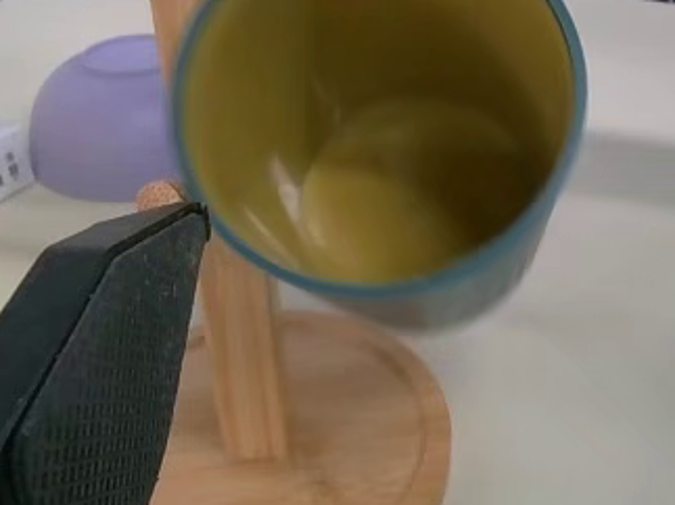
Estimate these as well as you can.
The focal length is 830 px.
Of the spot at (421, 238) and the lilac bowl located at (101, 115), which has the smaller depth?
The spot at (421, 238)
